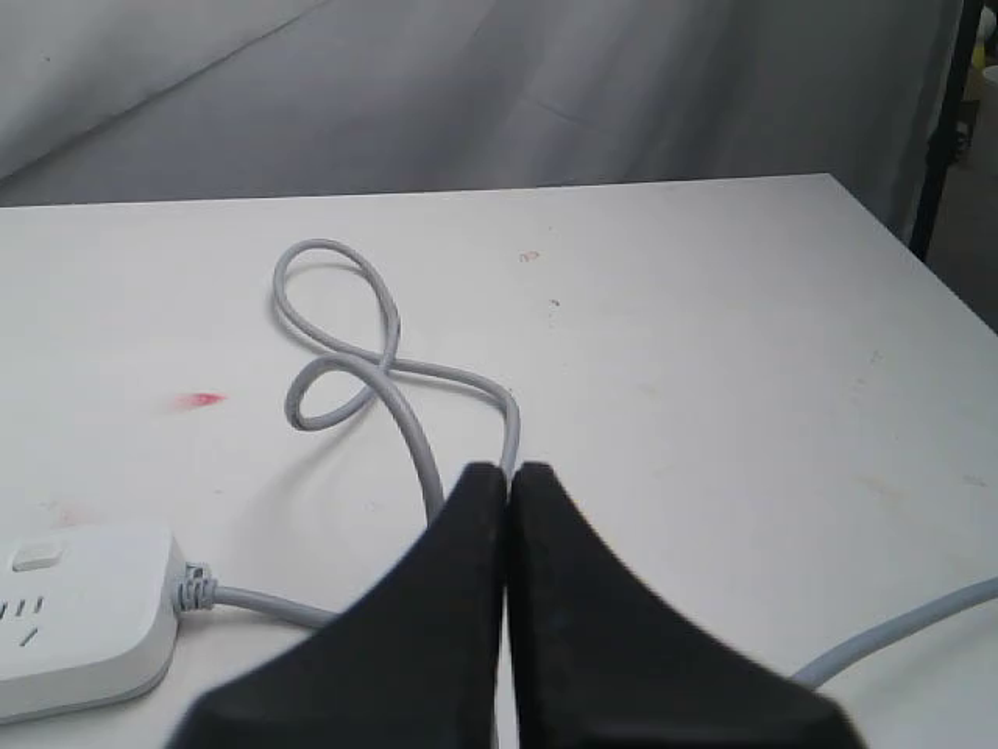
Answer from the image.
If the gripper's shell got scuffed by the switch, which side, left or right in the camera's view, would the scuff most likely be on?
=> Left
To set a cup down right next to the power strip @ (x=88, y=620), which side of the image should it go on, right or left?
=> Left
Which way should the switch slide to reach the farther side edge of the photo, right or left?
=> Right
